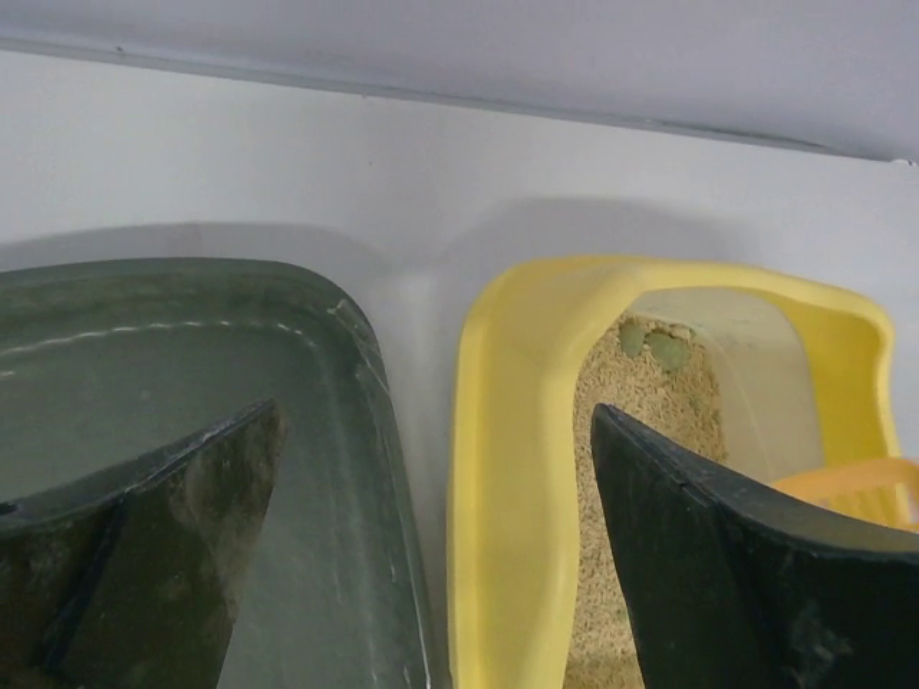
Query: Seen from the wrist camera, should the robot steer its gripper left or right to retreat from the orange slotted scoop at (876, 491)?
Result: left
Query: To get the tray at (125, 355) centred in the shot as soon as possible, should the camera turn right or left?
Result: left
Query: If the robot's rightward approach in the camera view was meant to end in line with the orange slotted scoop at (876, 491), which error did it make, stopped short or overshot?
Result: stopped short
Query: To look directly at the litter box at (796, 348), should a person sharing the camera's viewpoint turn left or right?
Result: right
